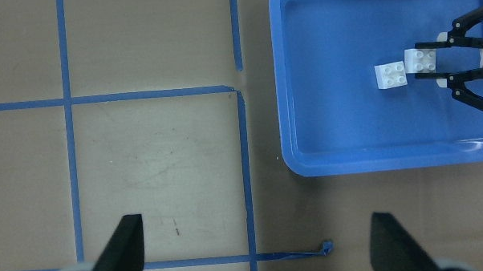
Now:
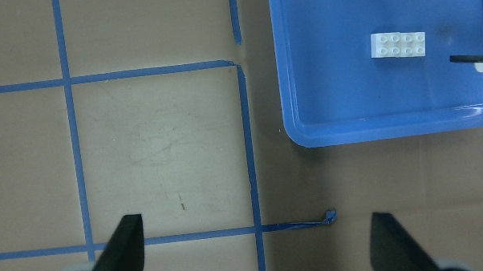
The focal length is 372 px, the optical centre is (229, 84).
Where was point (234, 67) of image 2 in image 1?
[234, 93]
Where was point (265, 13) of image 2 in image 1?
[267, 40]
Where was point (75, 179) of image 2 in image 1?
[70, 200]
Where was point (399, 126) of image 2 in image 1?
[398, 158]
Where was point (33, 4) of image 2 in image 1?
[39, 24]
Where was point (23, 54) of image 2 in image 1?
[26, 72]
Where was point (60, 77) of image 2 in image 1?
[61, 96]
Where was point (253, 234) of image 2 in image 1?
[247, 263]
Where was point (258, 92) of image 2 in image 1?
[258, 119]
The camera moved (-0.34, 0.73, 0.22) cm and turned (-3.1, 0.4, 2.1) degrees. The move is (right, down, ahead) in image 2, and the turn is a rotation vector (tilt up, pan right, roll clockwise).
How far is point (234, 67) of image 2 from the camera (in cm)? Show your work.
Match in image 1: (234, 93)
Lens distortion: small
Corrected for the turn = (234, 93) rotated by (3.1, -0.4, -2.1) degrees = (231, 73)
Parallax in y = 73 − 67 = 6 px, too small to triangulate
Depth ≈ 51.1 cm
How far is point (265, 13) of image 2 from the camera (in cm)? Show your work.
Match in image 1: (267, 40)
Lens distortion: small
Corrected for the turn = (267, 40) rotated by (3.1, -0.4, -2.1) degrees = (263, 18)
Parallax in y = 18 − 13 = 5 px, too small to triangulate
Depth ≈ 50.6 cm
